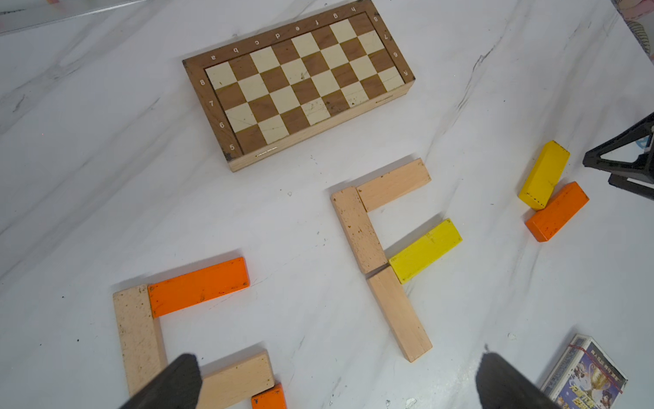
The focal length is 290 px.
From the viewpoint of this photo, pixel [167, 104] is 34.2 cm away.
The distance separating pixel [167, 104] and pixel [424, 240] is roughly 32.5 cm.
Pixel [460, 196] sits 35.7 cm from the camera.
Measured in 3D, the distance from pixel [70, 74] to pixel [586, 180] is 64.9 cm.
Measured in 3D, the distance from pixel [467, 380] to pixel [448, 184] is 20.8 cm.
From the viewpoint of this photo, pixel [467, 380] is 30.9 cm away.
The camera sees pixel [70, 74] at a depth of 33.8 cm.
